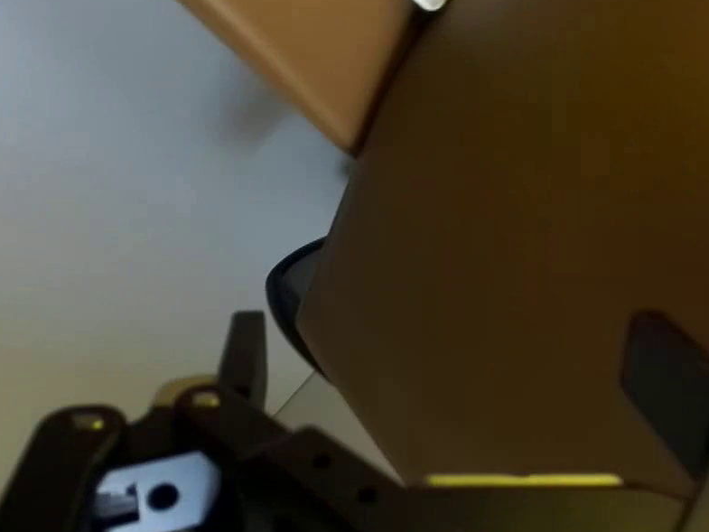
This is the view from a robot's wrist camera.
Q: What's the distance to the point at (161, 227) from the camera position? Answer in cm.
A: 190.9 centimeters
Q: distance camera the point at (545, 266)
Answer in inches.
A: 13.8 inches
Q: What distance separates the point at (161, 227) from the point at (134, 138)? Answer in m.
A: 0.301 meters
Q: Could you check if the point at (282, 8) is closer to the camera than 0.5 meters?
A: yes
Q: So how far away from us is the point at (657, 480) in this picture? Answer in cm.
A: 29.8 centimeters
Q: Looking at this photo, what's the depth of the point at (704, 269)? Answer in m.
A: 0.290 meters
